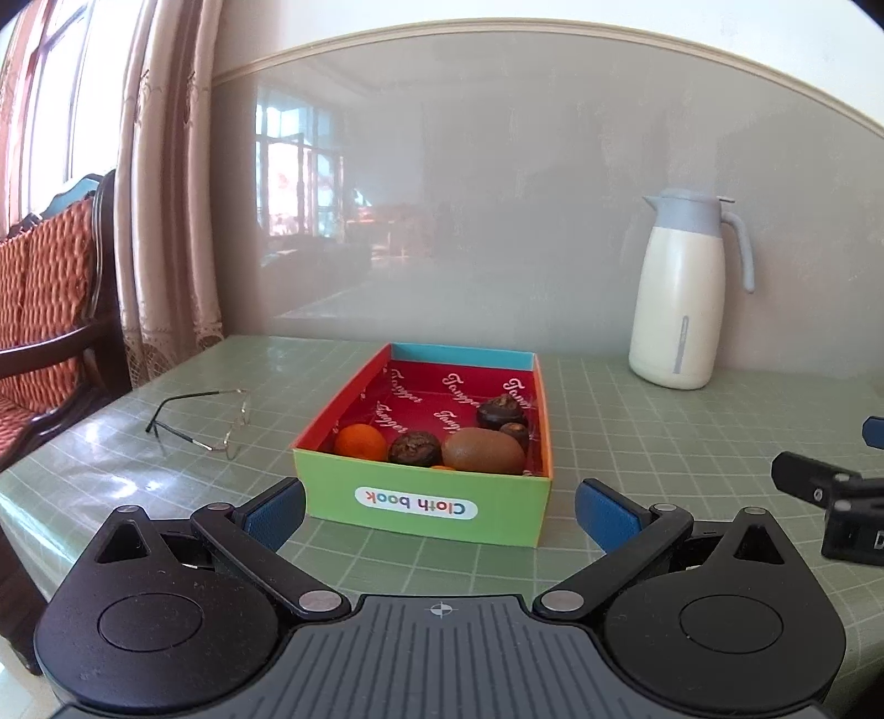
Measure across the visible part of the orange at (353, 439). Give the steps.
Physical span ≈ 3.8 cm
Endpoints: (336, 437), (386, 445)
Apparent span = √((386 − 336)² + (445 − 437)²) = 51 px
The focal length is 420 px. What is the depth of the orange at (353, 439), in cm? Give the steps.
Distance from the camera = focal length × physical span / apparent span = 420 × 3.8 / 51 = 31.3 cm
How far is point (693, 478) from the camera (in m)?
0.305
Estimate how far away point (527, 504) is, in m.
0.229
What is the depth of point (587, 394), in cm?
47.0
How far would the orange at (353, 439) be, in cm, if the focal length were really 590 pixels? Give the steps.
Distance from the camera = focal length × physical span / apparent span = 590 × 3.8 / 51 = 44.0 cm
